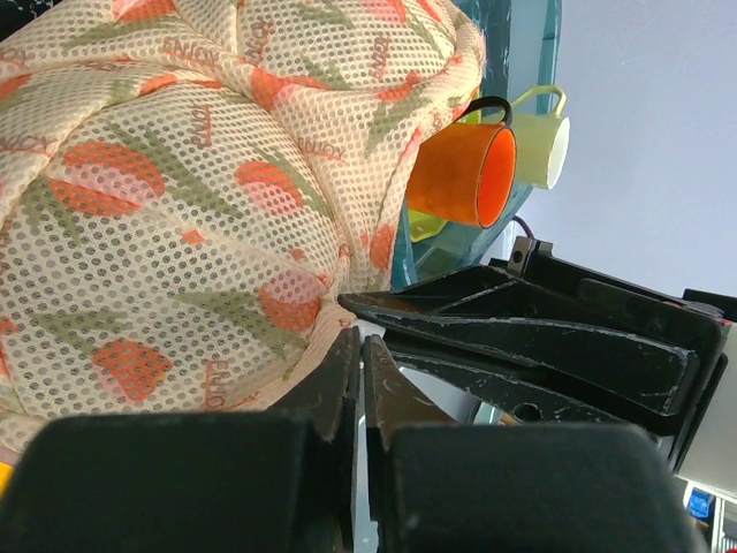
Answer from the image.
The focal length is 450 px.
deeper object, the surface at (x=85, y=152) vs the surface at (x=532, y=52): The surface at (x=532, y=52).
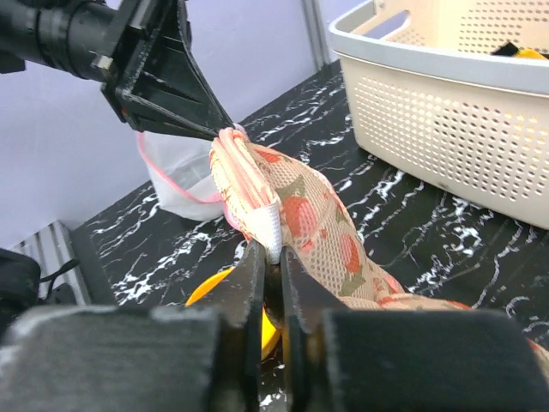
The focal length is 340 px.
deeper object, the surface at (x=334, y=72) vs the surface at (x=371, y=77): The surface at (x=334, y=72).
